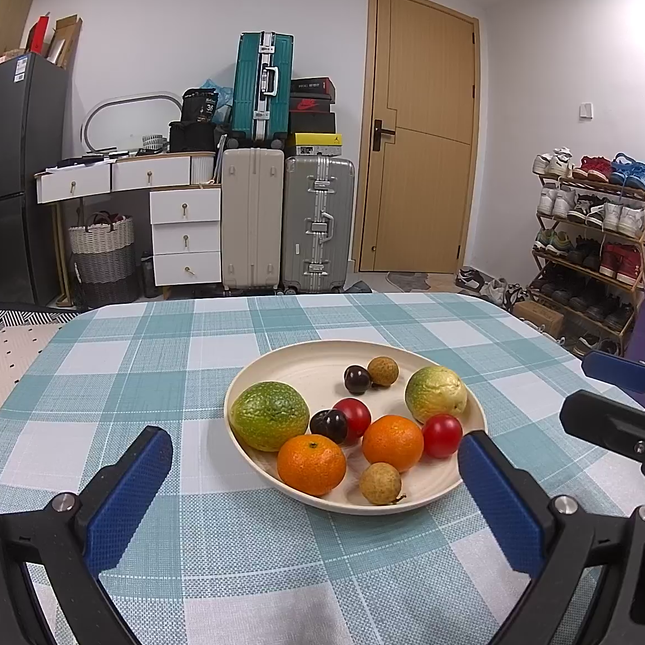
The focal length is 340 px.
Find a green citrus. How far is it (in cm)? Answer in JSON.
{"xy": [270, 416], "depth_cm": 24.0}
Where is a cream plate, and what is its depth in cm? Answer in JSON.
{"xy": [317, 360], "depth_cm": 38.8}
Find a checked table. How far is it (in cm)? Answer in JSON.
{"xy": [267, 565], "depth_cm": 17.7}
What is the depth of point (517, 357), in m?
0.454
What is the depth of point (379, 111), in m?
2.295
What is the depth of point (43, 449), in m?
0.226
